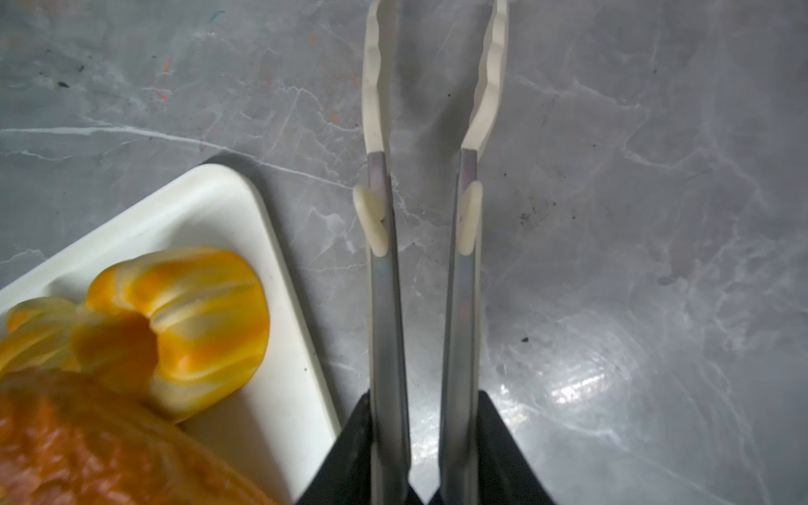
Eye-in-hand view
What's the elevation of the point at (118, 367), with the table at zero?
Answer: Its height is 5 centimetres.
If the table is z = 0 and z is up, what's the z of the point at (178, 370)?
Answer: It's 5 centimetres up.
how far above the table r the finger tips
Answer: The drop is 6 centimetres.
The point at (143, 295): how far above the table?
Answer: It's 5 centimetres up.
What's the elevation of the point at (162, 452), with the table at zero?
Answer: It's 6 centimetres up.
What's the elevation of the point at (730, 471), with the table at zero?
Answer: It's 0 centimetres up.
